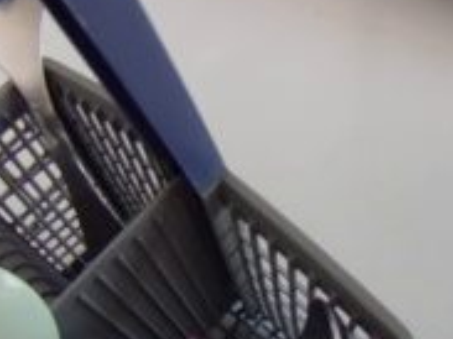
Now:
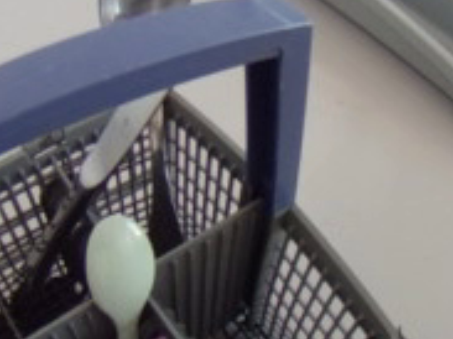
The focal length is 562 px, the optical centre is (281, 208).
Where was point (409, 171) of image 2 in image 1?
[422, 73]
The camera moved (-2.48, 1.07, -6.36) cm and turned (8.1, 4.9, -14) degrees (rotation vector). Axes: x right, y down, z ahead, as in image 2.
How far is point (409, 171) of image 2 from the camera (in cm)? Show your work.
Same point in image 1: (422, 73)
Lens distortion: too large to triangulate
Depth by eye ≈ 38.5 cm
